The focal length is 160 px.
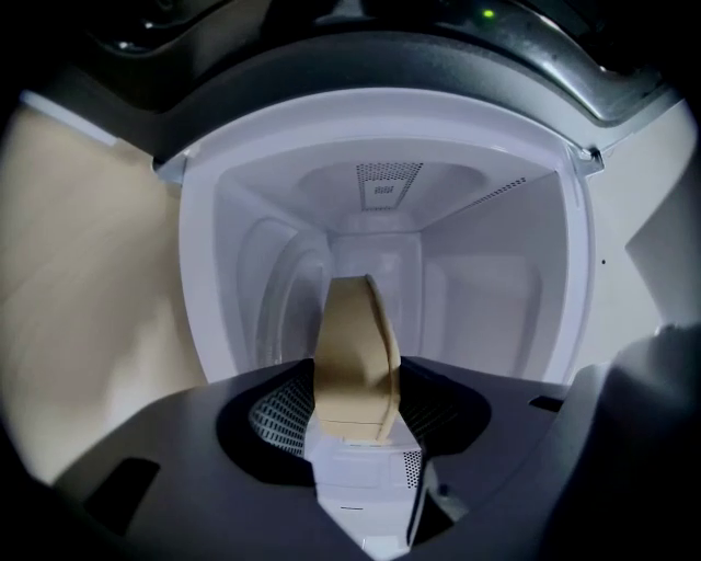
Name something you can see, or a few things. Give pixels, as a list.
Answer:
- container (353, 340)

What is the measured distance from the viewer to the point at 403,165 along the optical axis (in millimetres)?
118

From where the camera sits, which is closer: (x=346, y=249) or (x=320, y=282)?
(x=320, y=282)

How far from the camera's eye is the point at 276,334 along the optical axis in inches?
4.07

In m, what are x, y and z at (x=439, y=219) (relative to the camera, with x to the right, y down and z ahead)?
(0.119, -0.081, 0.203)

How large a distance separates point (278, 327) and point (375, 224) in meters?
0.23

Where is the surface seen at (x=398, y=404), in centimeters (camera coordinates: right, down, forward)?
(2.6, 7.0, 7.7)

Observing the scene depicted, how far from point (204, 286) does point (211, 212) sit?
3.6 centimetres

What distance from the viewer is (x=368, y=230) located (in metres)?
0.29

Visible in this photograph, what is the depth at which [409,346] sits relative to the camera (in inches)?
13.09

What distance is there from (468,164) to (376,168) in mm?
81

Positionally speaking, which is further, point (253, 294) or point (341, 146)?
point (253, 294)

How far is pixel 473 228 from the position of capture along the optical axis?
0.15 metres

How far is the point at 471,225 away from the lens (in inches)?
6.08

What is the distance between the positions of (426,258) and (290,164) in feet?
0.92

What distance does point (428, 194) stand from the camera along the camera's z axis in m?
0.16

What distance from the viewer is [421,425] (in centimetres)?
6.1
